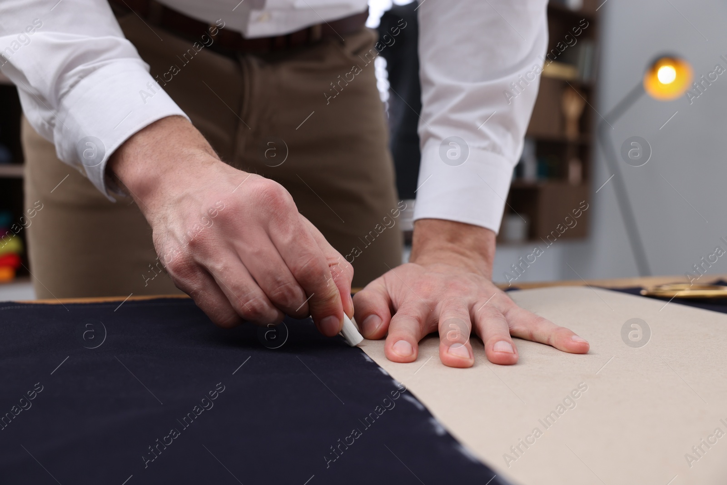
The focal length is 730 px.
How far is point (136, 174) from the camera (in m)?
0.549
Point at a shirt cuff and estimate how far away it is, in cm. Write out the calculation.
Position in the image: (107, 116)
Edges: (67, 163), (148, 72)
Apparent size = sqrt((148 - 67)^2 + (163 - 72)^2) = 122 px
Real size ≈ 9.6 cm
Depth = focal length * real size / apparent size = 730 * 9.6 / 122 = 57.4 cm
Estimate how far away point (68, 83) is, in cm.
58.6
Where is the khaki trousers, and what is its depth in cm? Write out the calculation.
Position in the image: (246, 139)
Edges: (28, 227), (383, 113)
Apparent size = sqrt((383 - 28)^2 + (227 - 113)^2) = 373 px
Real size ≈ 42.8 cm
Depth = focal length * real size / apparent size = 730 * 42.8 / 373 = 83.8 cm
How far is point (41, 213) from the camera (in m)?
0.825
